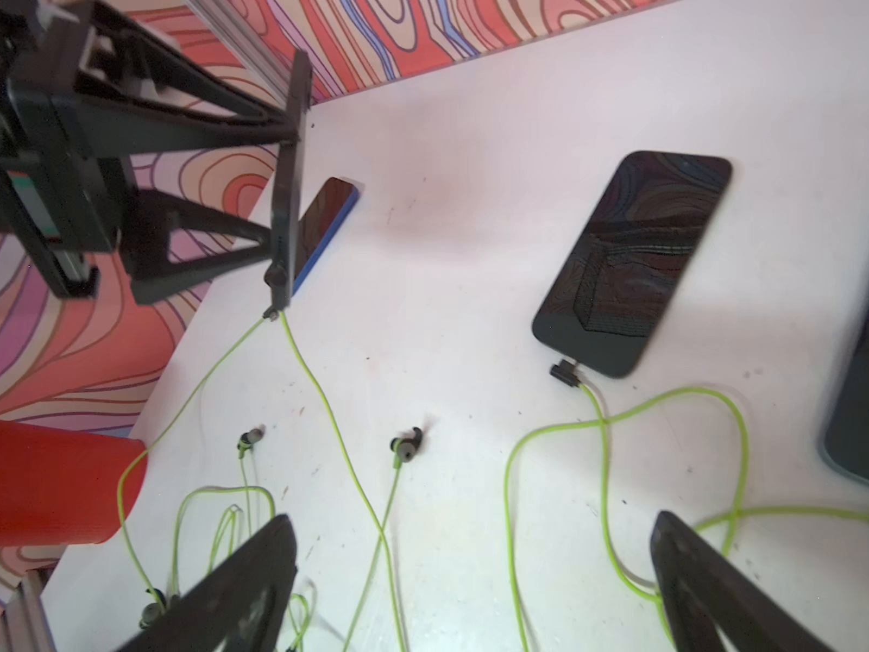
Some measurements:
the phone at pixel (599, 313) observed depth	9.2 inches
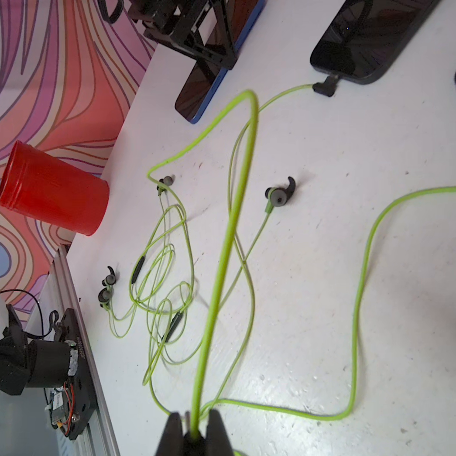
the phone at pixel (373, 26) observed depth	8.5 inches
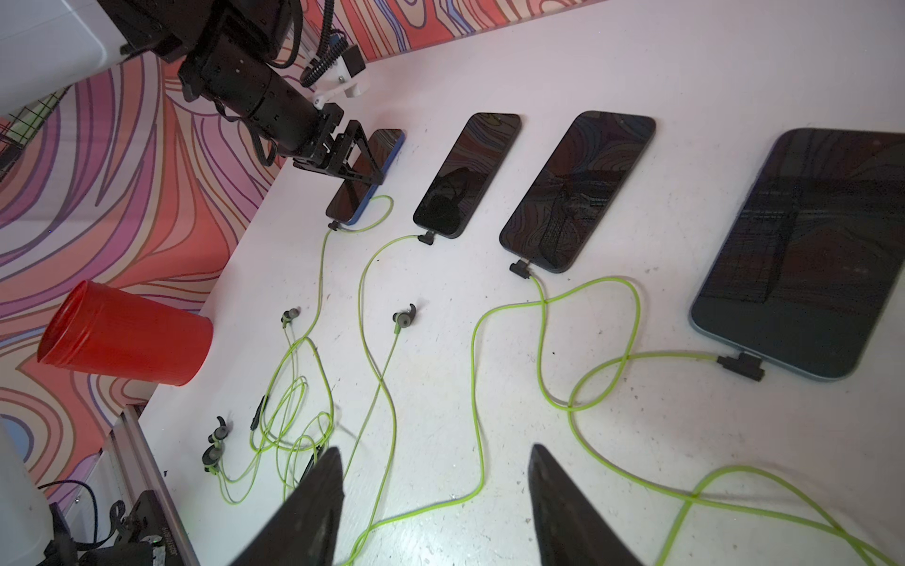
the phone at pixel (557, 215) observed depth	11.2 inches
